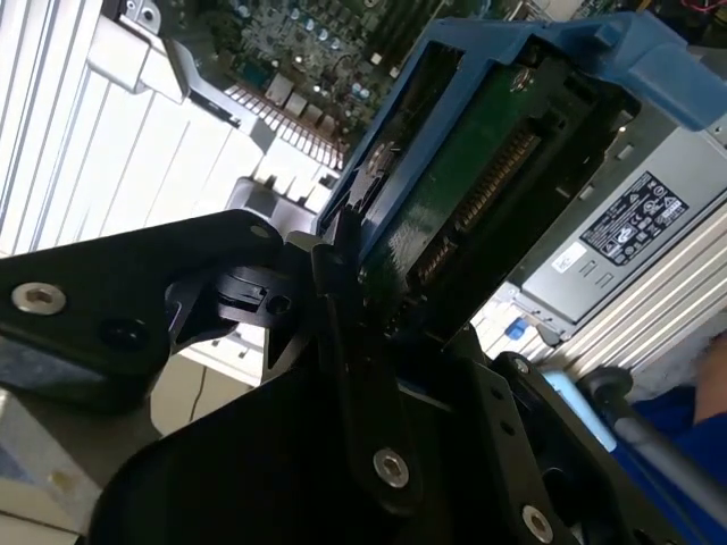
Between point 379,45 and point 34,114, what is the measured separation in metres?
0.357

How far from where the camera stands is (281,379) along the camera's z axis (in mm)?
84

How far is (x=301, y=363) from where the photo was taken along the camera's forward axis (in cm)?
9.7

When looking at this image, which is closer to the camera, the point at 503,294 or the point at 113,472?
the point at 113,472

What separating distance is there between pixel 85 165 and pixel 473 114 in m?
0.498

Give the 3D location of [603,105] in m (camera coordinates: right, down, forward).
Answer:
(0.048, -0.033, 0.088)

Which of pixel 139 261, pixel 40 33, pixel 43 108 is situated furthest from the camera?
pixel 43 108

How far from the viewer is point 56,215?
515 mm

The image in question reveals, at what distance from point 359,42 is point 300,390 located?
0.393m

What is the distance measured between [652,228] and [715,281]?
0.334 meters

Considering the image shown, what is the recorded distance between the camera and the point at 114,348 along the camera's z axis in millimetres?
66

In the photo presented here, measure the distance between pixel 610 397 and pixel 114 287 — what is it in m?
0.704

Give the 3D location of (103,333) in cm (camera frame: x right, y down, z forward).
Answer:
(-3.9, 1.0, 6.8)

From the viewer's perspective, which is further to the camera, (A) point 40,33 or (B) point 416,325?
(A) point 40,33

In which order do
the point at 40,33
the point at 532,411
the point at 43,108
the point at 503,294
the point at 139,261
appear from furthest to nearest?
1. the point at 43,108
2. the point at 40,33
3. the point at 503,294
4. the point at 532,411
5. the point at 139,261

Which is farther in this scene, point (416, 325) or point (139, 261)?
point (416, 325)

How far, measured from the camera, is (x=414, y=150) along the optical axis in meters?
0.135

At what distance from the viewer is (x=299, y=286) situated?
0.111 m

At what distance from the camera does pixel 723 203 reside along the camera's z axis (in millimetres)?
328

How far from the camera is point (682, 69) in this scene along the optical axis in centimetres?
7.6

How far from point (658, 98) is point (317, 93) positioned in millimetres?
381

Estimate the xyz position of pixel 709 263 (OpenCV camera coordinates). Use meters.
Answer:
(0.436, -0.008, 0.558)

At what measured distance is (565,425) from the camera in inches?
4.05
